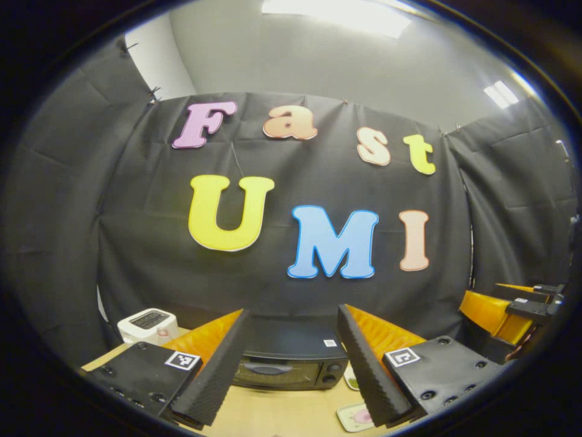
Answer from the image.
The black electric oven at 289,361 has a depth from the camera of 34.1 centimeters.
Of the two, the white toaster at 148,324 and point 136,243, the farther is point 136,243.
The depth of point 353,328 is 11.5 centimeters.
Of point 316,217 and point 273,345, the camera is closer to point 273,345.
